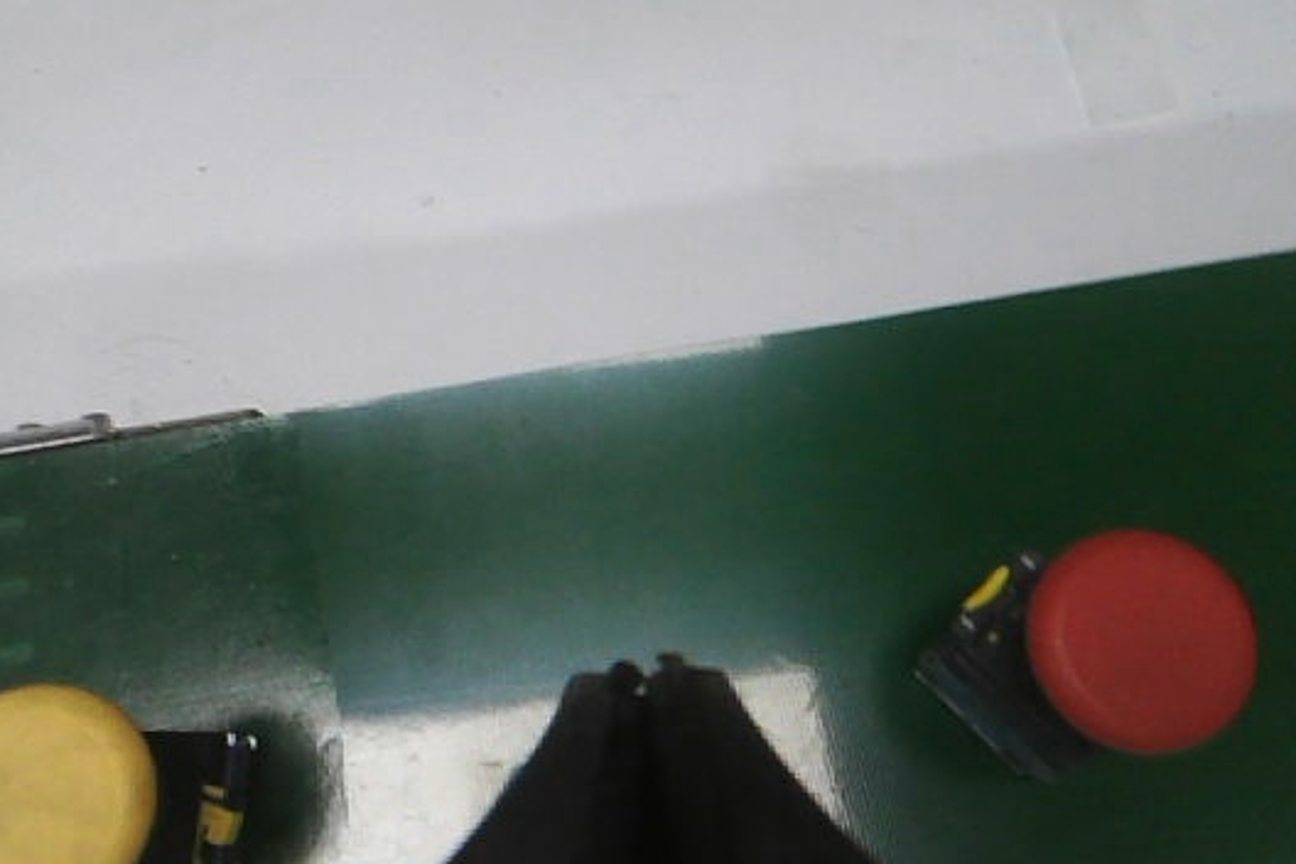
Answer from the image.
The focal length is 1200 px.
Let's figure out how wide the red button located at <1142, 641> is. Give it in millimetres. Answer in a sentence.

A gripper closing on the red button located at <1142, 641> needs an opening of about 39 mm.

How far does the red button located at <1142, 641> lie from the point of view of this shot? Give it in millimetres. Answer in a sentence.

In this image, the depth of the red button located at <1142, 641> is roughly 220 mm.

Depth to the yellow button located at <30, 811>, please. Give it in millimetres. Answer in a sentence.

The yellow button located at <30, 811> sits 208 mm from the camera.

